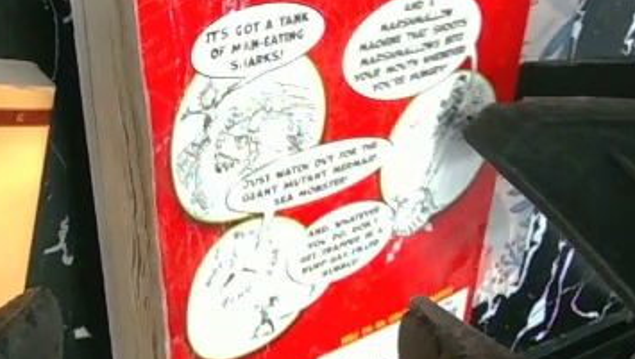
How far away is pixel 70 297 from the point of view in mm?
226

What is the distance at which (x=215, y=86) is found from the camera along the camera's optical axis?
0.170m

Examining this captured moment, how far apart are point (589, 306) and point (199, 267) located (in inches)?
12.06

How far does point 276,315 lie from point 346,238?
2.9 centimetres

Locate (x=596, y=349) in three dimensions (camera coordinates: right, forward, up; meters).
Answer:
(0.159, 0.457, -0.098)

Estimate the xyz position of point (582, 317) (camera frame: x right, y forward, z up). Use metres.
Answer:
(0.143, 0.435, -0.076)

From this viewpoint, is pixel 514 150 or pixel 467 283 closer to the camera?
pixel 514 150

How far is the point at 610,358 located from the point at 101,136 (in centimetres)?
38.2

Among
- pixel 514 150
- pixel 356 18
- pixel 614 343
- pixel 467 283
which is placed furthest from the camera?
pixel 614 343

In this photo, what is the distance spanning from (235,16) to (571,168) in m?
0.098

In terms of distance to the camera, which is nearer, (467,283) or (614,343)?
(467,283)

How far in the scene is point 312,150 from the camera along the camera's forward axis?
198 millimetres

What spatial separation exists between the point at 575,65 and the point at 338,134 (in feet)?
0.307

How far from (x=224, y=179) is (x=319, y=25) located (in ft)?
0.138

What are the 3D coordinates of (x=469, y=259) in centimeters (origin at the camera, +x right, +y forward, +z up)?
(5.1, 26.9, -2.8)

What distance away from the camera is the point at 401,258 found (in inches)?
9.55

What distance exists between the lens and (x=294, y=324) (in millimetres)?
224

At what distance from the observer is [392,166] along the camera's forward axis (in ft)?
0.725

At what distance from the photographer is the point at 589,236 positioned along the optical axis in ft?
0.681

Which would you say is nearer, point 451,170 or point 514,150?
point 514,150

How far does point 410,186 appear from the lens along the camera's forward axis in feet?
0.754

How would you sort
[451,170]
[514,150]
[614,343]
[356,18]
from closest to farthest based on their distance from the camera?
[356,18] < [514,150] < [451,170] < [614,343]

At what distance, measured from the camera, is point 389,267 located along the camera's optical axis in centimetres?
24.0
